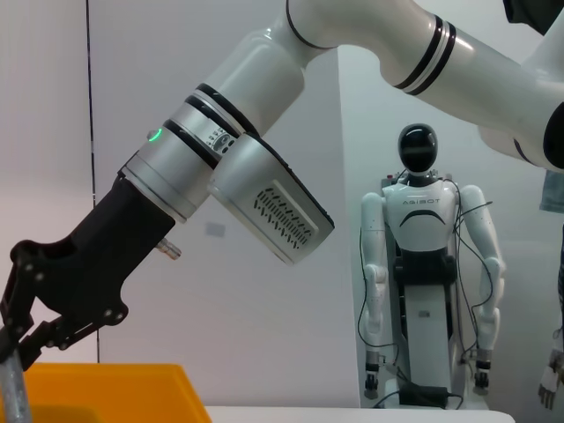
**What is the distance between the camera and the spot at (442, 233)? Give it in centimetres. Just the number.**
224.9

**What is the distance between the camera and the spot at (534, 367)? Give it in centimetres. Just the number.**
254.6

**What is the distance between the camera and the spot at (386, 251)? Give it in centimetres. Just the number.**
240.2

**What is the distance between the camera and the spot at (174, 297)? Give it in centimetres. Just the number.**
82.1

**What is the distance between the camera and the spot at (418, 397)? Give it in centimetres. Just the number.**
232.3

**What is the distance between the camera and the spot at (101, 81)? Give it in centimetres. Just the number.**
86.2

